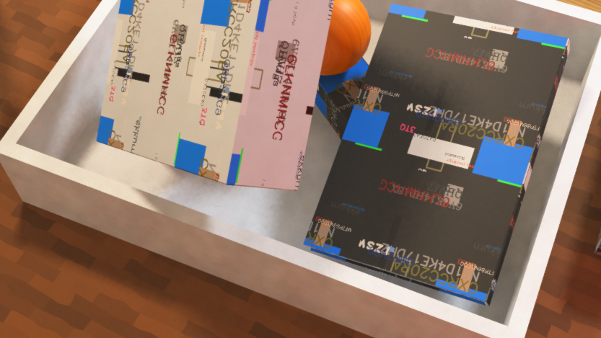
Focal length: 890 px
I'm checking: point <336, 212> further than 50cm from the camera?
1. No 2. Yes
2. Yes
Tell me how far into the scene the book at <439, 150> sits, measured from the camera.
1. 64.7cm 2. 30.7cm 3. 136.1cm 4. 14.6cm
1. 64.7cm
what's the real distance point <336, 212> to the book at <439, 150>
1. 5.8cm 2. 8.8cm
2. 8.8cm
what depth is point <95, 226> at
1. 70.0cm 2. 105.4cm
1. 70.0cm
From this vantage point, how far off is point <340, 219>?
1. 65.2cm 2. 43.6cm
1. 65.2cm
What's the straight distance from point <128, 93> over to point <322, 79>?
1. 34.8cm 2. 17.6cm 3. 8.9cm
2. 17.6cm
